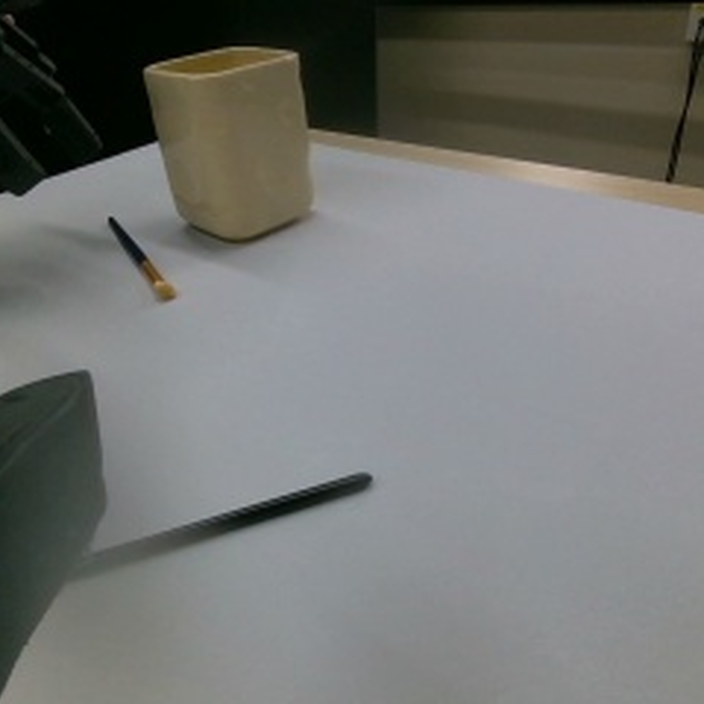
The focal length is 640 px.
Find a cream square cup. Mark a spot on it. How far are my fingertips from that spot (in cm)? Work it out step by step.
Where the fingertips would meet: pixel (401, 388), depth ~ 11.2 cm
Cream square cup: pixel (224, 95), depth ~ 38.3 cm
Ahead = object depth - fingertip depth = 38.3 - 11.2 = 27.1 cm
Right of the fingertips ~ -8.5 cm
Down from the fingertips ~ -16.0 cm
Distance = sqrt(ahead**2 + right**2 + down**2) = sqrt(27.1**2 + (-8.5)**2 + (-16.0)**2) = 32.6 cm
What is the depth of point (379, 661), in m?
0.182
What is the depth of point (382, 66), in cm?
176.4
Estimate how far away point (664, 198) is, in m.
0.480
